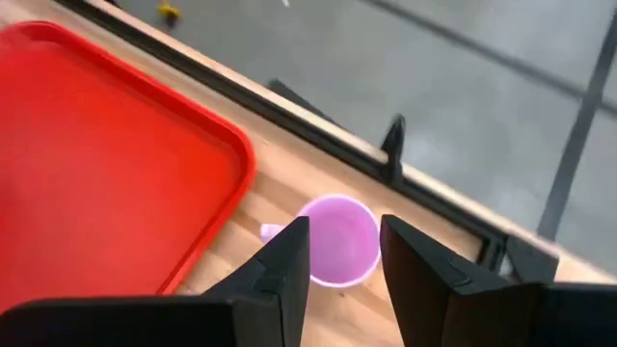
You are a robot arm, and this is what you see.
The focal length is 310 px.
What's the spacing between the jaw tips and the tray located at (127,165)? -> 39.8 centimeters
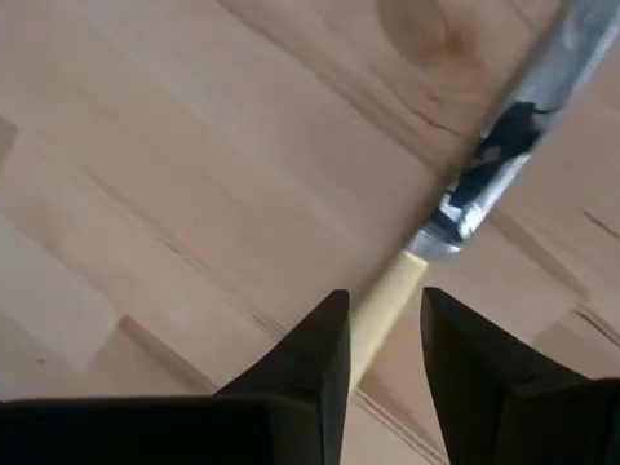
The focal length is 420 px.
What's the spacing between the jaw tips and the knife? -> 8.6 centimeters
